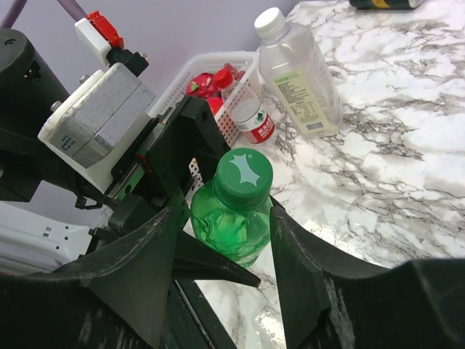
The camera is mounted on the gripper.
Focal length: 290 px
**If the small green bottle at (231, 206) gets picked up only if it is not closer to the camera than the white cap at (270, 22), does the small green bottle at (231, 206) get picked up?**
no

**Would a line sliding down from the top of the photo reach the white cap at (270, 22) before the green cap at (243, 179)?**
yes

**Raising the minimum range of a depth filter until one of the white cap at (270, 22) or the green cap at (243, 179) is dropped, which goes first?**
the green cap

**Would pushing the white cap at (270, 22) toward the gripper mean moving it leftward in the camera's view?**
yes

